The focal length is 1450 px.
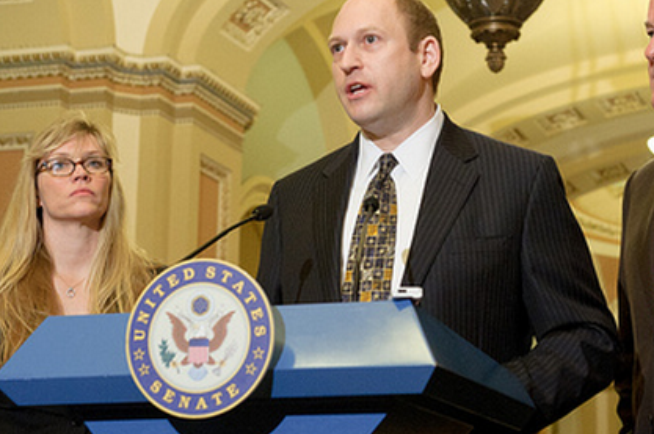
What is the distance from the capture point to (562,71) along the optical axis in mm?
12237

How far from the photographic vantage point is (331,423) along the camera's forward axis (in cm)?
190

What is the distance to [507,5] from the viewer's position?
5.72 m

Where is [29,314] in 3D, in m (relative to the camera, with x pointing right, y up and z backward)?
(-0.61, -0.20, -3.02)

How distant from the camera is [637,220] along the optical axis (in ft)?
9.23

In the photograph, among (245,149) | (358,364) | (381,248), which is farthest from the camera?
(245,149)

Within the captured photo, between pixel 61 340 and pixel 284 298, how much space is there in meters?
0.71

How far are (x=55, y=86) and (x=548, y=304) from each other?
630cm

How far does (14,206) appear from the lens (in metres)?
3.17

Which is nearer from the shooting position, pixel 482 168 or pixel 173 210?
pixel 482 168

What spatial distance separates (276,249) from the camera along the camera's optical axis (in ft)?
8.92

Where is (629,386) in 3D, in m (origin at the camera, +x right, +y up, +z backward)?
(0.59, -0.33, -2.81)

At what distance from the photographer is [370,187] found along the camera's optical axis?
103 inches

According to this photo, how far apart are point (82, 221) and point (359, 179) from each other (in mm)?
763

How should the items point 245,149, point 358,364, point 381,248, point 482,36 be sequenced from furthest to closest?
point 245,149, point 482,36, point 381,248, point 358,364

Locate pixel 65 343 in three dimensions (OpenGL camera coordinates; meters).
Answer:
(-0.36, -0.17, -2.00)

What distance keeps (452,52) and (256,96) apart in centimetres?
205

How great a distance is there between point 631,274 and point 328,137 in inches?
344

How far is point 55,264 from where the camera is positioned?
318cm

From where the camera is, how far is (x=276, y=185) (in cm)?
280

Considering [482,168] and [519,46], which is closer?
[482,168]

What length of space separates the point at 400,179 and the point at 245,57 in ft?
23.0
